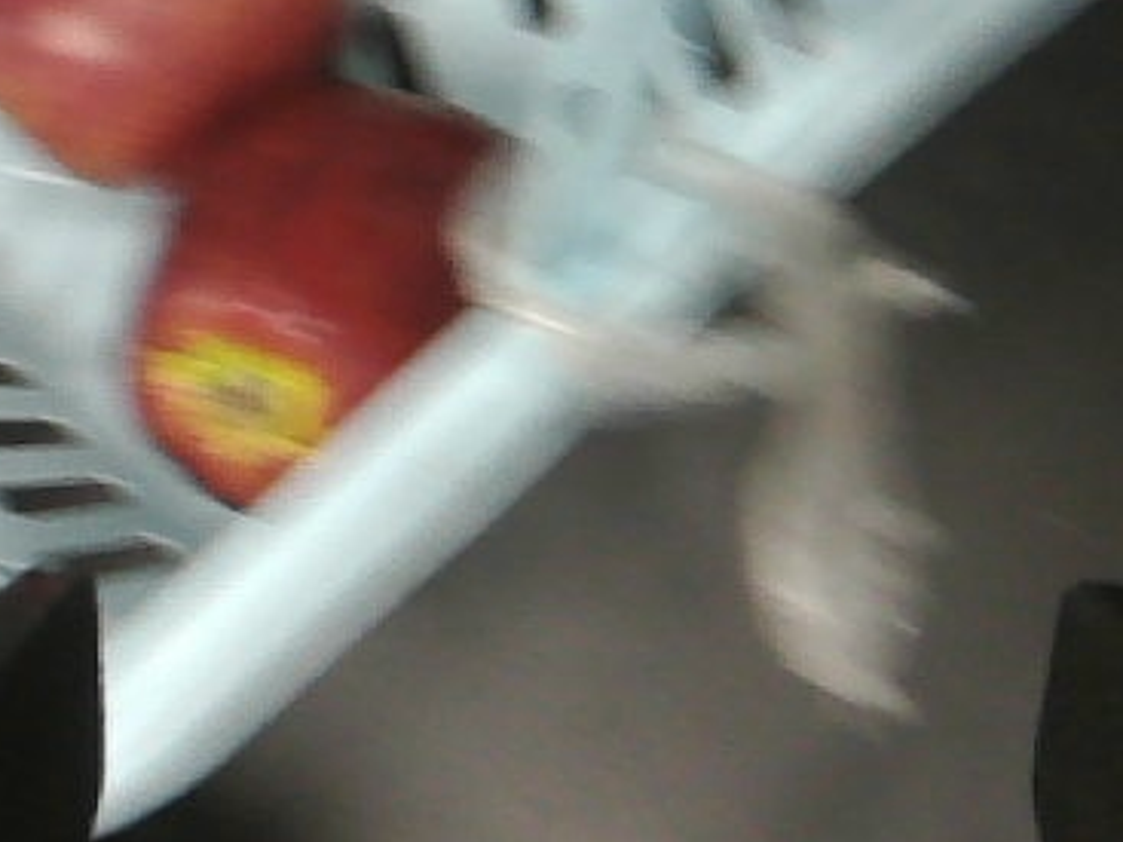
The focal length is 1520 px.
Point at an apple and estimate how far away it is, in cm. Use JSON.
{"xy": [301, 286], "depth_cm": 25.8}
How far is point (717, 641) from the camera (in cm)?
30.6
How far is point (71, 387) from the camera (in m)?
0.31
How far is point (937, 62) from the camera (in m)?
0.20
